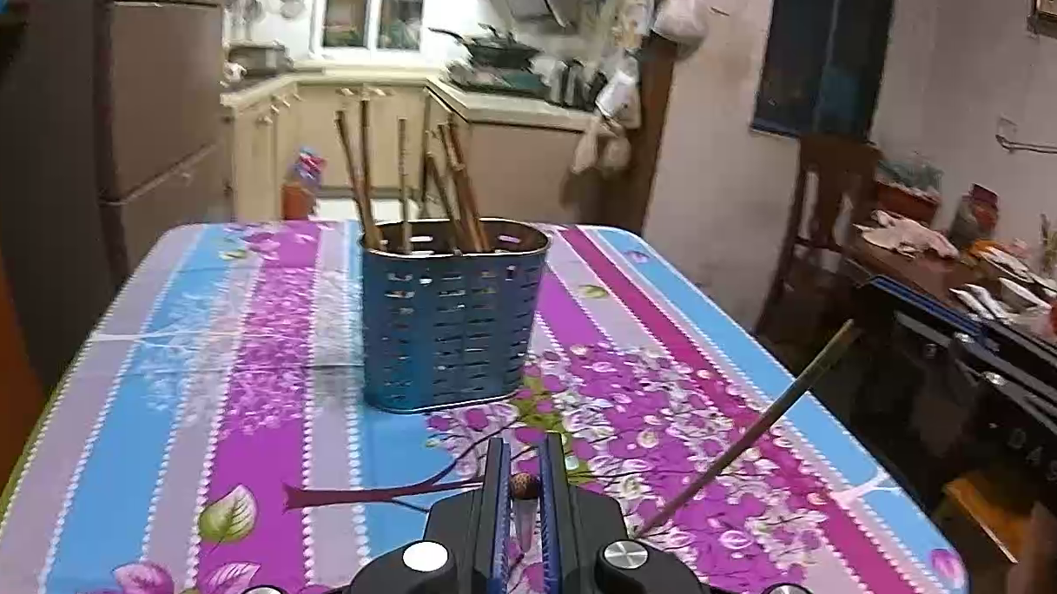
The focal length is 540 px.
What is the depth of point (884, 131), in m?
1.930
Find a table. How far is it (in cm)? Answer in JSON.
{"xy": [194, 379], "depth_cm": 42.2}
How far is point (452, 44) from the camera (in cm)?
331.1
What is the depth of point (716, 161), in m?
1.736
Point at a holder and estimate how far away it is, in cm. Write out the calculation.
Pixel: (452, 314)
Edge pixels: (362, 316), (533, 314)
Size in the image = sqrt((533 - 362)^2 + (316 - 314)^2) = 171 px
True size: about 13.8 cm
Distance from the camera = focal length * true size / size in the image = 540 * 13.8 / 171 = 43.6 cm
